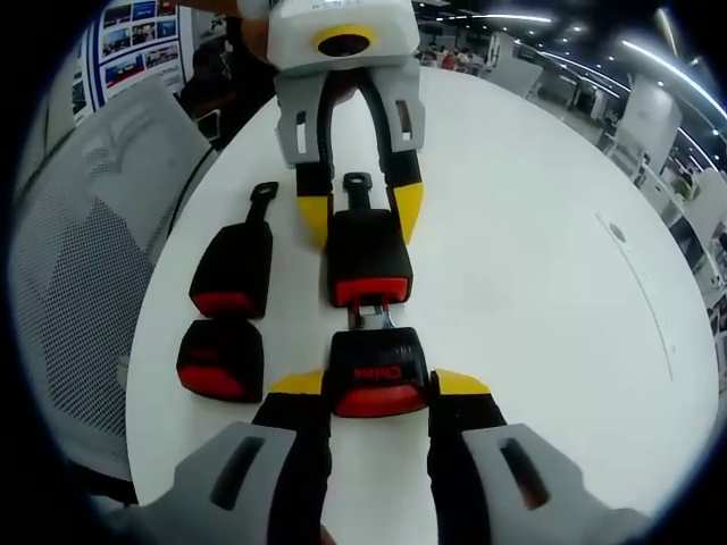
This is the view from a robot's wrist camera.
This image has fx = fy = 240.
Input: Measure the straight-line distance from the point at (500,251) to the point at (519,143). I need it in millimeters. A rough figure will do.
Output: It comes to 326 mm.
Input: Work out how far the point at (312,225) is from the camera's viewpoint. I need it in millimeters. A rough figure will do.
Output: It's roughly 163 mm from the lens.
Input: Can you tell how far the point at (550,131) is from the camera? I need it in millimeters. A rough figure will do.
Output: Close to 472 mm.
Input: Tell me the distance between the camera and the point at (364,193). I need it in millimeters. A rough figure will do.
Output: I'd estimate 209 mm.
